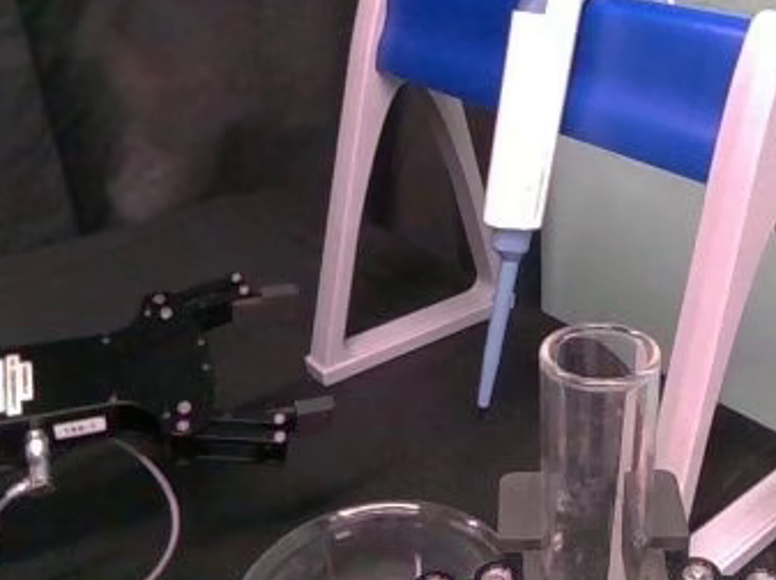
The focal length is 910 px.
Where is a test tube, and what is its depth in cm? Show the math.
Location: (599, 367)
Endpoints: (546, 510), (645, 510)
Apparent size = 645 - 546 = 99 px
True size: about 1.5 cm
Depth = focal length * true size / apparent size = 910 * 1.5 / 99 = 13.8 cm
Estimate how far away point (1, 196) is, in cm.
75.1
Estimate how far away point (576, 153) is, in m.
1.032
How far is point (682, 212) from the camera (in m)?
0.948
